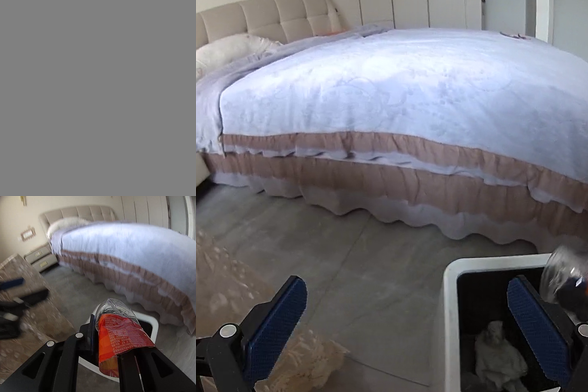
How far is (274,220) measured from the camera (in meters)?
0.850

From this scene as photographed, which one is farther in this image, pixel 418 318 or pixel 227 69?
pixel 227 69

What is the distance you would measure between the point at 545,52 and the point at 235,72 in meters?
1.201

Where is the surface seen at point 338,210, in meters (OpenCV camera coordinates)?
(-0.177, 0.045, 0.799)

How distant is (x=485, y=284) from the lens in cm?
32.1

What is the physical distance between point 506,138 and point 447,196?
0.213 metres

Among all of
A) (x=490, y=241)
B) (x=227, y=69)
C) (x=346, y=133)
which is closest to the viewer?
(x=346, y=133)

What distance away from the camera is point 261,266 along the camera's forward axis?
694 mm

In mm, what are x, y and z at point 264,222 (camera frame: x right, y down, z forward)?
(-479, 93, 849)

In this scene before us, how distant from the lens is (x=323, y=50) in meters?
0.823

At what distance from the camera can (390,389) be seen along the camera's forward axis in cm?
40.4

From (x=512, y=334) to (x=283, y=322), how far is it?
0.477 meters

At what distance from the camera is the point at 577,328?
5.7 centimetres

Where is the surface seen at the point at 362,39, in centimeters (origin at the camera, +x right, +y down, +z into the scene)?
(-15.9, -78.7, 107.2)

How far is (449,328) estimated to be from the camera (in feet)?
0.802

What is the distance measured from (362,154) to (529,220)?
43.4 centimetres

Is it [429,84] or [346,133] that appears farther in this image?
[346,133]

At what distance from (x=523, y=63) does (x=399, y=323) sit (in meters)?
0.634

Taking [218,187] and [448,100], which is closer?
[448,100]

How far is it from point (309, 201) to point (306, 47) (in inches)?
37.15

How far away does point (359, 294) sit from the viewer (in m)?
0.596

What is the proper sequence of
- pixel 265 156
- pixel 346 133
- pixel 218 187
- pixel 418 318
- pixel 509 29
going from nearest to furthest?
pixel 418 318, pixel 346 133, pixel 265 156, pixel 218 187, pixel 509 29

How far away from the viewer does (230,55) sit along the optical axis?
1059 mm
